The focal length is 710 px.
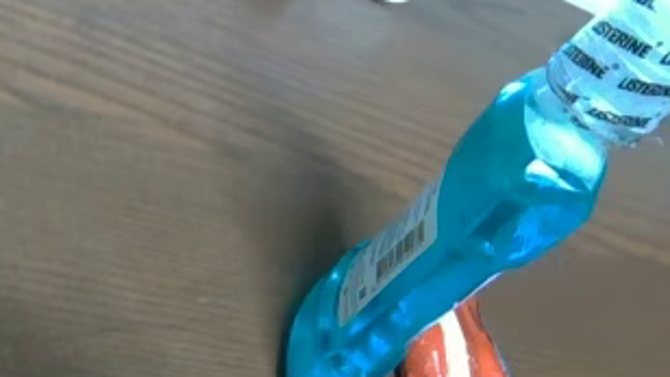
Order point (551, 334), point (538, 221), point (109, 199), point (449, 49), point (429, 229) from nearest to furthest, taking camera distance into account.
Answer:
point (538, 221), point (429, 229), point (109, 199), point (551, 334), point (449, 49)

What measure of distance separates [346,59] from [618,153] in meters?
0.26

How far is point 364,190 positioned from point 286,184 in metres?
0.05

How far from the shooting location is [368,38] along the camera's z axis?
0.49 m

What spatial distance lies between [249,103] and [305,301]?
13.0cm

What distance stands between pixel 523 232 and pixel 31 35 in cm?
23.5

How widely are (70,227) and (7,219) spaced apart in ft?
0.08

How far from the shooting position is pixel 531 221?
0.675 ft

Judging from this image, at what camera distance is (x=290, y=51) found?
0.42 m

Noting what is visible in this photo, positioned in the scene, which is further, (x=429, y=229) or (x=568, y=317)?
(x=568, y=317)

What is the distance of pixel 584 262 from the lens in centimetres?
44.9

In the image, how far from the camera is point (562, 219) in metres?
0.21

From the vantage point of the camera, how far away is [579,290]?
0.43 m

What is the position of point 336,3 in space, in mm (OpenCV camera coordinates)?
(-1, -125, 495)

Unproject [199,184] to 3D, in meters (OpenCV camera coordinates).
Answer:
(-0.061, -0.002, 0.313)

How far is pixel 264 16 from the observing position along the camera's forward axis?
1.429 feet

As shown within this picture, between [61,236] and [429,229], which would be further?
[61,236]

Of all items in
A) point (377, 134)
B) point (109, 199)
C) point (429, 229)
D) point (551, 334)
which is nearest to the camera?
point (429, 229)

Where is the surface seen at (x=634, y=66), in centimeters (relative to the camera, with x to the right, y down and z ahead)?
(7.3, -3.0, 18.7)

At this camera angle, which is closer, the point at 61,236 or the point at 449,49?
the point at 61,236

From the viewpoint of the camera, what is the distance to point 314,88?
0.41 m

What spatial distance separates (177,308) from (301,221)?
8.9 cm

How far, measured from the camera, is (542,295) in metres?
0.40
